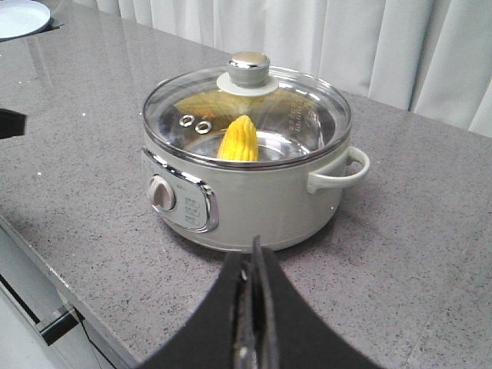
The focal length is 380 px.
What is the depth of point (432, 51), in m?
0.654
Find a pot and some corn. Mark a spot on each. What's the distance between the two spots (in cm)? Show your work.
Pot: pixel (254, 192), depth ≈ 35.8 cm
Corn: pixel (239, 139), depth ≈ 46.5 cm
Difference in the image plane ≈ 6.2 cm
Depth difference = 46.5 − 35.8 = 10.7 cm
Straight-line distance = √(difference in the image plane² + depth difference²) = √(6.2² + 10.7²) = 12.4 cm
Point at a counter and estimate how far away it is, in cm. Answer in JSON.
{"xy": [415, 231], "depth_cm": 47.4}
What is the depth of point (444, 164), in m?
0.590
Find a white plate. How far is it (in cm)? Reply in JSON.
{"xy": [19, 17], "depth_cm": 111.9}
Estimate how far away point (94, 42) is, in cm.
101.7
